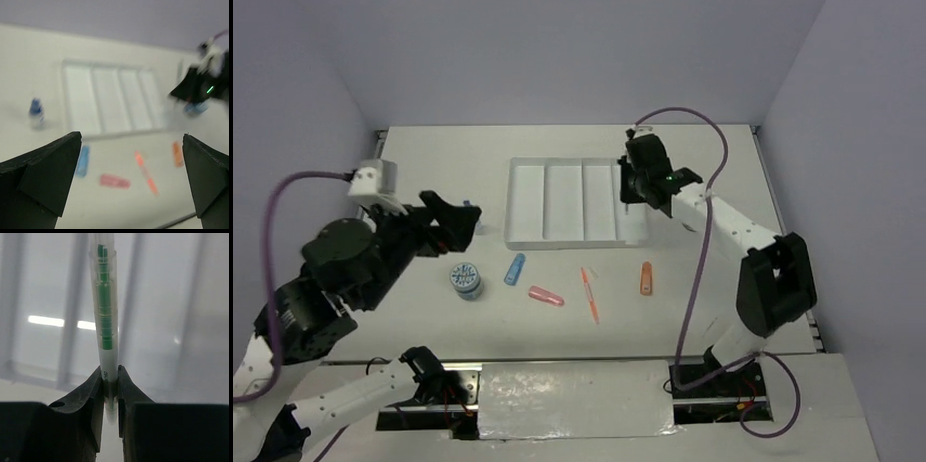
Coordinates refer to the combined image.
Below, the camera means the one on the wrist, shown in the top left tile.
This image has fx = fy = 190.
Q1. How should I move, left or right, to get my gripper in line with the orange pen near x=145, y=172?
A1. Right.

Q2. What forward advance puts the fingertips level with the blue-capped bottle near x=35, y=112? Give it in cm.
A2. 19.3 centimetres.

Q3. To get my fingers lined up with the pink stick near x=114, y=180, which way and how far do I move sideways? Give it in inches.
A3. Left by 2.3 inches.

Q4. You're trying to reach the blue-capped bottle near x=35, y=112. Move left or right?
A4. Left.

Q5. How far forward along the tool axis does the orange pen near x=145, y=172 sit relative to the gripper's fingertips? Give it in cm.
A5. 14.1 centimetres.

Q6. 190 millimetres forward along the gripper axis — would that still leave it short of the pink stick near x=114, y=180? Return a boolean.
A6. False

